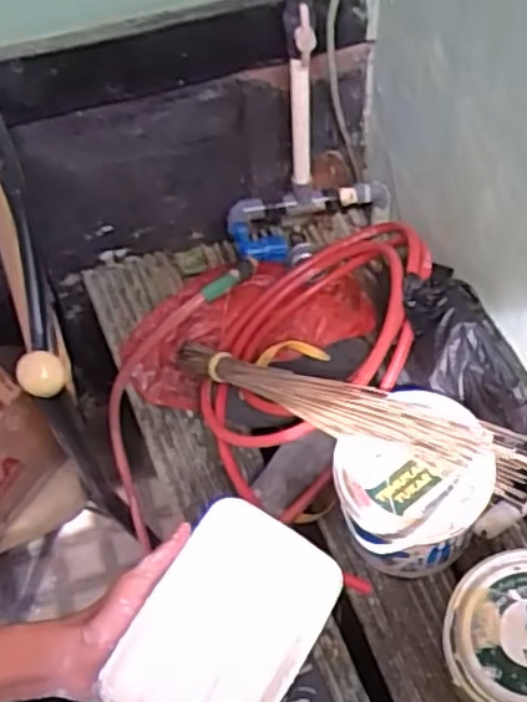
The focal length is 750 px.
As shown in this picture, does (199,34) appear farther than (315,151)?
No

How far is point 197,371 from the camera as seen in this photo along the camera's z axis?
112.8 centimetres

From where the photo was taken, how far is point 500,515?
960mm

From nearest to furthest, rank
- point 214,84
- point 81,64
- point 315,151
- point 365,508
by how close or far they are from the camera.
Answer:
point 365,508 < point 81,64 < point 214,84 < point 315,151

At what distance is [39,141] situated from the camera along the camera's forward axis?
105.0 cm

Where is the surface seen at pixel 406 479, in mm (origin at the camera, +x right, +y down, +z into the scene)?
(164, 147, 834)

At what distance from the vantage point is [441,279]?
1.01 meters

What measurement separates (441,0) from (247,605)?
74.2 cm

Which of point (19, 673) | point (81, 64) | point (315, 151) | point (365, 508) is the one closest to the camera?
point (19, 673)

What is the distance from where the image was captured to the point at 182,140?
1.14 meters

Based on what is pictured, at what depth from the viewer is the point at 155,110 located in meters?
1.07

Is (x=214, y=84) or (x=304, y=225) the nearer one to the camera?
(x=214, y=84)

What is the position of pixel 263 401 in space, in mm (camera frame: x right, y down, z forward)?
(3, 71, 1015)

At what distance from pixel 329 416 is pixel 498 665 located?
0.34 m

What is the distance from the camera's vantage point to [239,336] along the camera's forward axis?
1194 millimetres

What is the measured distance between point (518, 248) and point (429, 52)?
27.3 centimetres

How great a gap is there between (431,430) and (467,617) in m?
0.22

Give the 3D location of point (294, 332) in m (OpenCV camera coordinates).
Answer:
(0.053, -0.023, 1.201)

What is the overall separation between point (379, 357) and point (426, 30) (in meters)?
0.39

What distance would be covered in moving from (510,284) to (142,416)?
54.5 cm

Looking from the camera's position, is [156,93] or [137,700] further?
[156,93]

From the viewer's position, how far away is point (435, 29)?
0.94m

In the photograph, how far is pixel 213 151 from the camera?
1176 millimetres
